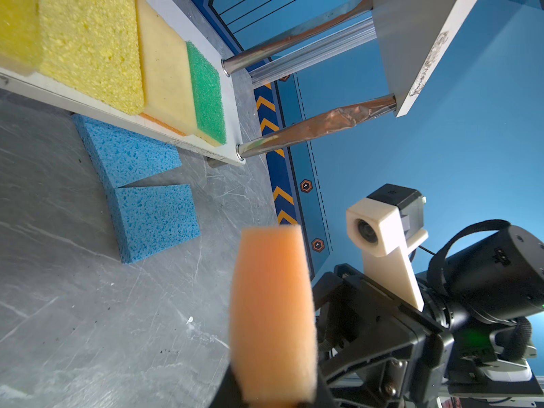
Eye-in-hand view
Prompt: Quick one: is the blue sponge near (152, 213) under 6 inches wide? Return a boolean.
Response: True

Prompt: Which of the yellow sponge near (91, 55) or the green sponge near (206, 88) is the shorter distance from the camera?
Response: yellow sponge

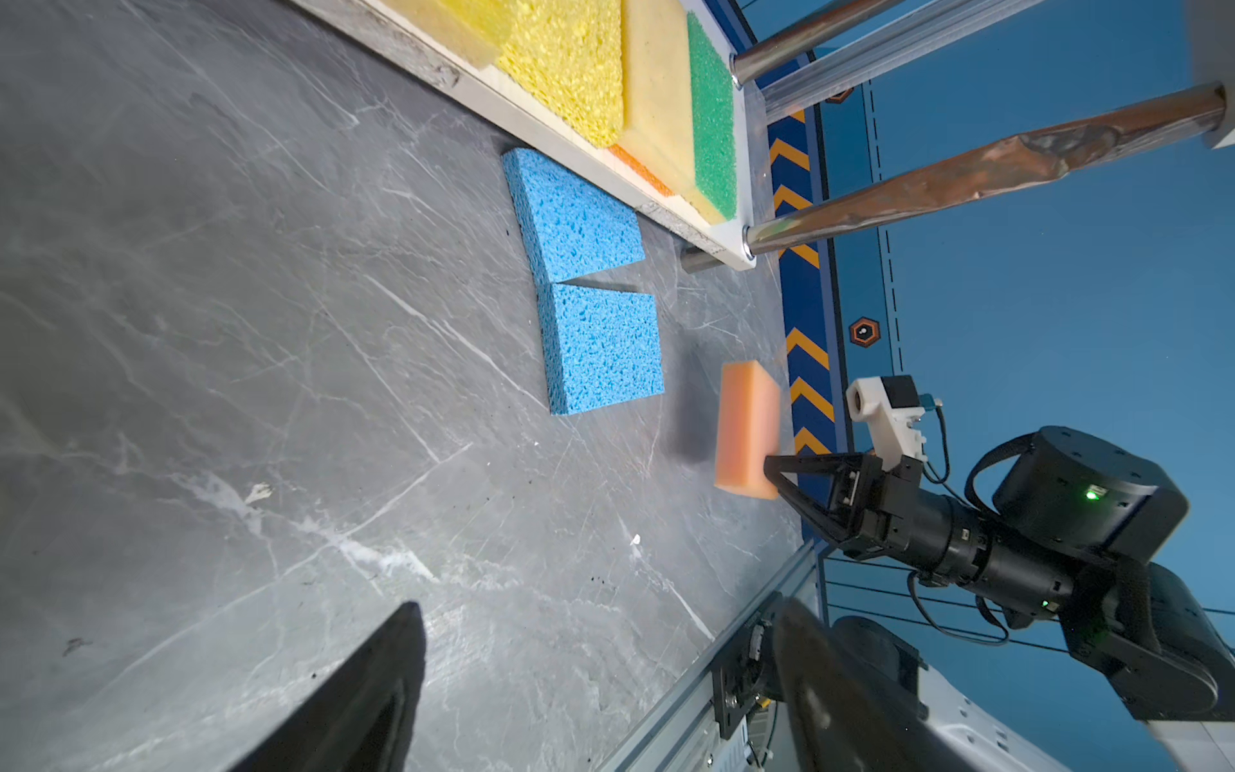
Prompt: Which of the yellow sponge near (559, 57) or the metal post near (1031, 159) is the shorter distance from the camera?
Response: yellow sponge

